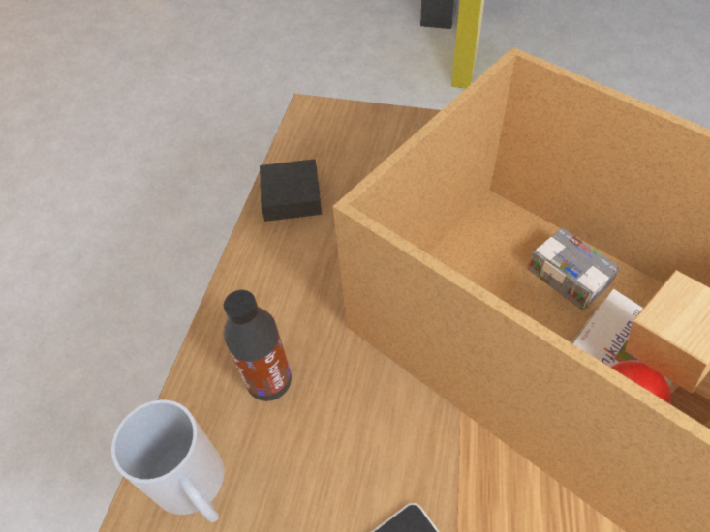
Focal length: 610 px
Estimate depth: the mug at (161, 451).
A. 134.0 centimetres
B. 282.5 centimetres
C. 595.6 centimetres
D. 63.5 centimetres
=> D
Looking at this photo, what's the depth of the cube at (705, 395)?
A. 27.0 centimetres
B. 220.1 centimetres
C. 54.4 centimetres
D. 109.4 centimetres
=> C
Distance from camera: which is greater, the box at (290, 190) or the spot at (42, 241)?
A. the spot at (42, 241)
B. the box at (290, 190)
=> A
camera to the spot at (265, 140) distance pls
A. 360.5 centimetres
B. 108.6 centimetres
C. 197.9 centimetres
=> C
